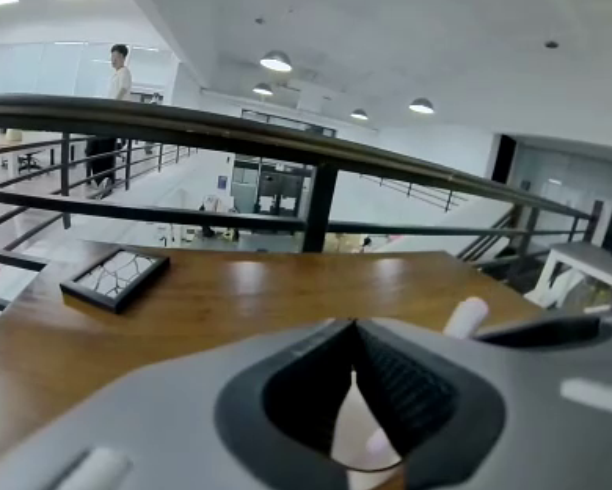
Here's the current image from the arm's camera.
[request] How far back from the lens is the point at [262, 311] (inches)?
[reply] Maybe 14.6 inches.
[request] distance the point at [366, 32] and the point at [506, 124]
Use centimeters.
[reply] Estimated: 328.5 centimeters.
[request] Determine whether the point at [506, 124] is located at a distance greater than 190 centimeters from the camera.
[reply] Yep
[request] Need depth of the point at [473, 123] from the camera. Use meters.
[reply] 3.762 meters, roughly.
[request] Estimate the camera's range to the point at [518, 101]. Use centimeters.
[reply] About 280.1 centimeters.
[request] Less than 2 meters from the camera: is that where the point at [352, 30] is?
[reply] Nope
